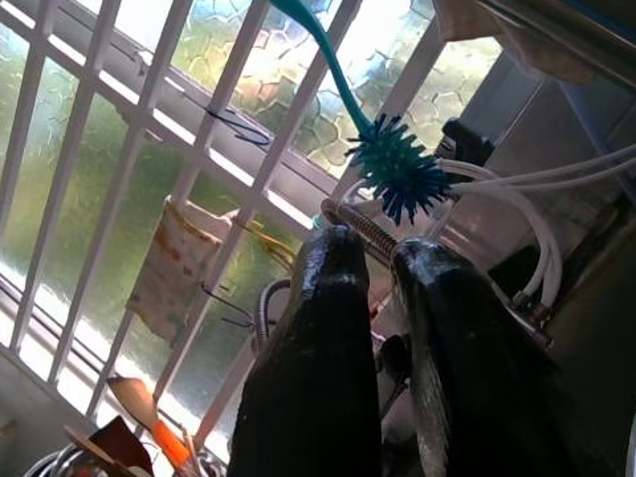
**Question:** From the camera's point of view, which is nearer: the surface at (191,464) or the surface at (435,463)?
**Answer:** the surface at (435,463)

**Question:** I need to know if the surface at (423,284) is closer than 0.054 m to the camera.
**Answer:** no

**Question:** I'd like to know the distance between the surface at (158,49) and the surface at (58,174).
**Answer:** 0.287 m

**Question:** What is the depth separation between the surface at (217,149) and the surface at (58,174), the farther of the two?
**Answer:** 0.121 m

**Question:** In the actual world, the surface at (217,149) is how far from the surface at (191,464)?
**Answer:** 0.490 m

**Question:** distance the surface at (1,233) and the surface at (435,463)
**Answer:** 1.068 m

